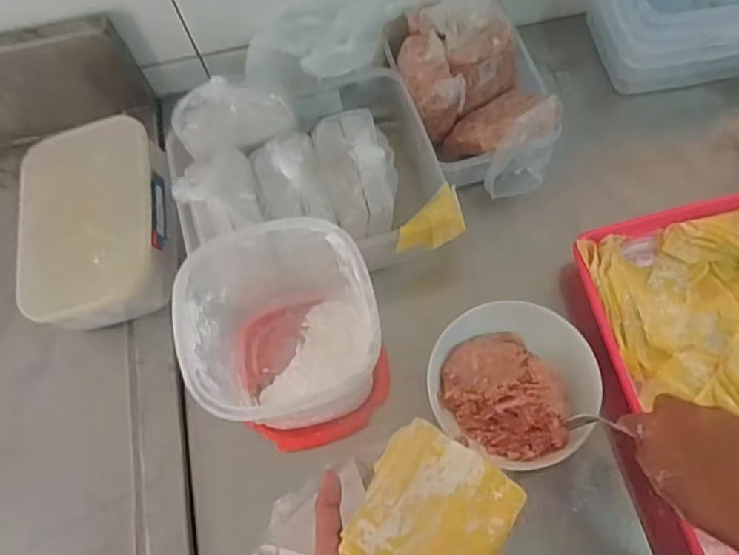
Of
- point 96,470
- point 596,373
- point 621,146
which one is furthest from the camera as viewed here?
point 621,146

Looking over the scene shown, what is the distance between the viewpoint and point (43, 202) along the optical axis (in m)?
0.670

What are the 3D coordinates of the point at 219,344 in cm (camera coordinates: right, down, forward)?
(-14.6, 6.5, 58.2)

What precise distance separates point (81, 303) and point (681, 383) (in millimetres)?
635

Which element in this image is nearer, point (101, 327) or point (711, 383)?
point (711, 383)

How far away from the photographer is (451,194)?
2.075 feet

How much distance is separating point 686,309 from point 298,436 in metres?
0.448

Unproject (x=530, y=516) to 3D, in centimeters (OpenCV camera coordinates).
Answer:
(16.2, 24.1, 58.8)

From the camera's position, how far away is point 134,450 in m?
0.643

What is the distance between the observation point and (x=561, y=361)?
609 mm

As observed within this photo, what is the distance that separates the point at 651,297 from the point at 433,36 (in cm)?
39.2

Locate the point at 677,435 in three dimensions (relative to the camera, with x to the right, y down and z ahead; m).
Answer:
(0.223, 0.114, 0.418)

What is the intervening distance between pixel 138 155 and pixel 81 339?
22.0 cm

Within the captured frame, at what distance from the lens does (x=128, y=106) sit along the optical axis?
2.598ft

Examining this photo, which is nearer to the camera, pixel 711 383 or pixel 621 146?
pixel 711 383

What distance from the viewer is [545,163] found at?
668 mm

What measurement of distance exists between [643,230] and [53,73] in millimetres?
710

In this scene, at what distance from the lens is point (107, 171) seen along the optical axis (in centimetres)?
65.1

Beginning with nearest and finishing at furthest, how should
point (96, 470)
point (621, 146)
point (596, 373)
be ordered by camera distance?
point (596, 373), point (96, 470), point (621, 146)

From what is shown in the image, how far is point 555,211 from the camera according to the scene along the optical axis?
0.719 meters

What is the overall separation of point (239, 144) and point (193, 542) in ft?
1.341

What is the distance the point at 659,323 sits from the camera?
63.6 cm

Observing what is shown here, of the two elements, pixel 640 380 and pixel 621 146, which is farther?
pixel 621 146
